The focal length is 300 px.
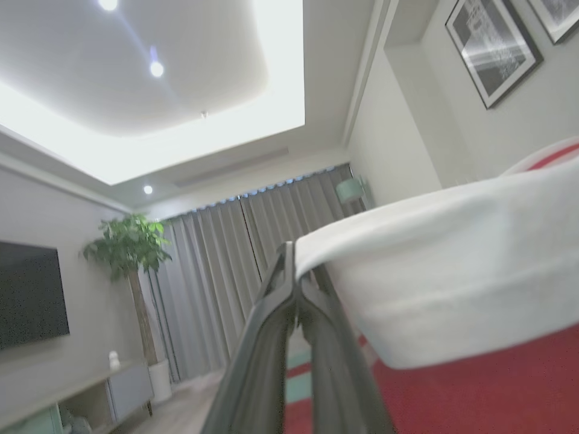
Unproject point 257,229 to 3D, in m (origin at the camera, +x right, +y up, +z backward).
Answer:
(-0.413, -0.172, -3.875)

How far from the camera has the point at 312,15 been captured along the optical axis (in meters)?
1.945

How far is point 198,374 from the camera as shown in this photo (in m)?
3.491

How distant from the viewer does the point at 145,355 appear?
2932 mm

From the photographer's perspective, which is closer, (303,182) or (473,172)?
(473,172)

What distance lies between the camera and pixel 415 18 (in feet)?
6.148

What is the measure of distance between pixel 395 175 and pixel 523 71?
1.281 metres

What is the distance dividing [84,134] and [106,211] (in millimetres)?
1182

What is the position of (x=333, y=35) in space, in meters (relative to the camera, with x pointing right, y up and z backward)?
(0.319, 1.310, -2.148)

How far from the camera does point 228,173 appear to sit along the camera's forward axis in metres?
3.819

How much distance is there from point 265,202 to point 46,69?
8.372ft

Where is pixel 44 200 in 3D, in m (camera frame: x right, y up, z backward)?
(-2.100, 0.143, -2.515)

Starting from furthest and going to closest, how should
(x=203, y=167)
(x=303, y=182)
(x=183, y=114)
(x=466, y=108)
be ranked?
(x=303, y=182), (x=203, y=167), (x=183, y=114), (x=466, y=108)

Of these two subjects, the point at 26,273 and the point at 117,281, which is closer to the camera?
the point at 26,273

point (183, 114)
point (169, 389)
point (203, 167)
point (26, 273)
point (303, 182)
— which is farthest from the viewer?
point (303, 182)

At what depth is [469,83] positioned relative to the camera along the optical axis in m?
1.726

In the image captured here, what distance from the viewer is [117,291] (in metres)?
3.037

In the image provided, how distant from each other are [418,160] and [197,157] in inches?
86.83

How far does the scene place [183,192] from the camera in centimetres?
392.9

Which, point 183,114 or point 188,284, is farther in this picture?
point 188,284

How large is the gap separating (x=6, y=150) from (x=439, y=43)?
315.3cm

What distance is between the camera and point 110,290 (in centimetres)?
293.9

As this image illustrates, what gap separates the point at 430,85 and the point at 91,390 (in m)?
3.265
